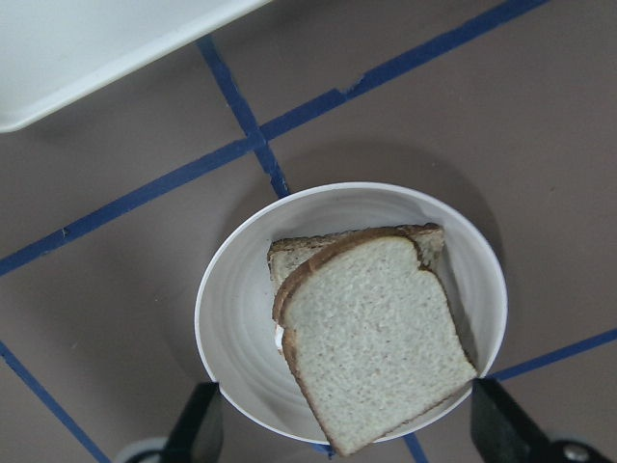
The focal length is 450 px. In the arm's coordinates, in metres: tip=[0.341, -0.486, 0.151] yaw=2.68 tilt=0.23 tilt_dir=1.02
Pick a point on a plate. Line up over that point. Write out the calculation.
Plate: at (234, 325)
Where the gripper would land: (335, 280)
Offset right in the picture ~ -0.069 m
Offset up in the picture ~ -0.052 m
Picture right, in the arm's axes = (cos(yaw), sin(yaw)) = (cos(2.68), sin(2.68)) = (-0.895, 0.445)
Picture up, in the arm's axes = (-sin(yaw), cos(yaw)) = (-0.445, -0.895)
Move = offset right * picture right + offset up * picture up = -0.069 * (-0.895, 0.445) + (-0.052) * (-0.445, -0.895) = (0.085, 0.016) m
Target = tip + move = (0.341, -0.486) + (0.085, 0.016) = (0.426, -0.470) m
Length of the move = sqrt(0.085**2 + 0.016**2) = 0.086 m
Lined up before the move (within 0.02 m)? 0.086 >= 0.02, so no
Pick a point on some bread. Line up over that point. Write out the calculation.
Bread: at (373, 352)
Where the gripper would land: (335, 280)
Offset right in the picture ~ 0.023 m
Offset up in the picture ~ -0.050 m
Picture right, in the arm's axes = (cos(yaw), sin(yaw)) = (cos(2.68), sin(2.68)) = (-0.895, 0.445)
Picture up, in the arm's axes = (-sin(yaw), cos(yaw)) = (-0.445, -0.895)
Move = offset right * picture right + offset up * picture up = 0.023 * (-0.895, 0.445) + (-0.050) * (-0.445, -0.895) = (0.002, 0.055) m
Target = tip + move = (0.341, -0.486) + (0.002, 0.055) = (0.343, -0.431) m
Length of the move = sqrt(0.002**2 + 0.055**2) = 0.055 m
Lined up before the move (within 0.02 m)? 0.055 >= 0.02, so no
